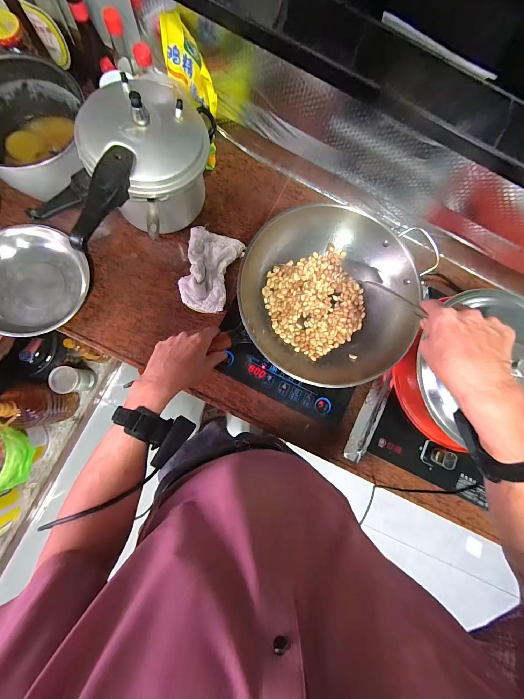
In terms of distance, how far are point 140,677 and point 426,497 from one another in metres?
0.673

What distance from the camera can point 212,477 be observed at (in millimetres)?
382

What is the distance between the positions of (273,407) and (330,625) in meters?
0.438

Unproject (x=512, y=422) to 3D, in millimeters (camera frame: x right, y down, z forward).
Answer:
(248, 72, 277)

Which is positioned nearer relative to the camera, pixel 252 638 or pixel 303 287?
pixel 252 638

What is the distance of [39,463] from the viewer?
1.173 metres

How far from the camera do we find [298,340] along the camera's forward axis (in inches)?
23.11

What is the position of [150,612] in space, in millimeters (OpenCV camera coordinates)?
(-83, 195, 207)

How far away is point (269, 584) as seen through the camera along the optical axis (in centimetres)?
21.6

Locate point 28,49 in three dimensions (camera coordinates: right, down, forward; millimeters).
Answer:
(-477, -613, 572)

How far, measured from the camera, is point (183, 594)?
21.4 centimetres

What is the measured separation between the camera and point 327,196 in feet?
2.285

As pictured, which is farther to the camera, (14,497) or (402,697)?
(14,497)

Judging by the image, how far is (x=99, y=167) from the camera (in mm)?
449

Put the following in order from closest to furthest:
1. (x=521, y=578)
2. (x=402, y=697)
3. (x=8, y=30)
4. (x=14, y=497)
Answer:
(x=402, y=697), (x=521, y=578), (x=8, y=30), (x=14, y=497)

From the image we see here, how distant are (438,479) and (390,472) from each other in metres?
0.106

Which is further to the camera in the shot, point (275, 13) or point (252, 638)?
point (275, 13)

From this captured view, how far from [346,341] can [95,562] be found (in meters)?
0.528

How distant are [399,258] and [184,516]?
57.1 centimetres

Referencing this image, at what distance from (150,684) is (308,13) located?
3.042ft

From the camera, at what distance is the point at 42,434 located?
1.151 m

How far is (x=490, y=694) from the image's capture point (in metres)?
0.191

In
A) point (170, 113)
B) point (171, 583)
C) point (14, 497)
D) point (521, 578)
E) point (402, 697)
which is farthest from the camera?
point (14, 497)
